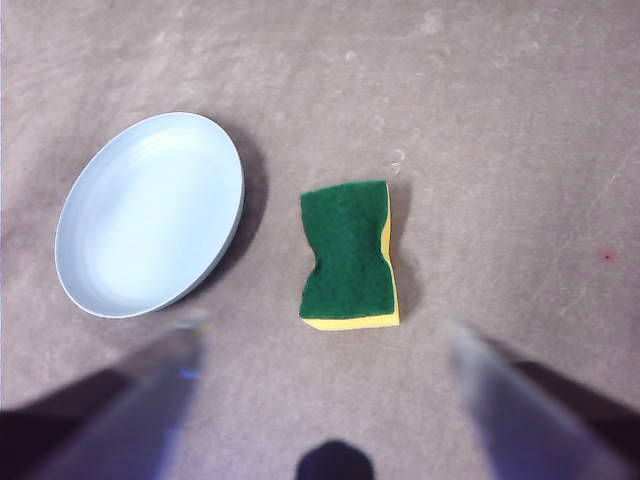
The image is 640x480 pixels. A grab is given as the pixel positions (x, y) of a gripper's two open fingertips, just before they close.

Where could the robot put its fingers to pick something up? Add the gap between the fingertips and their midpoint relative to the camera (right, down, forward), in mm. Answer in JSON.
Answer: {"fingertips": [[305, 266], [409, 253]], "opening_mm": 81, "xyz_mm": [20, 16, 337]}

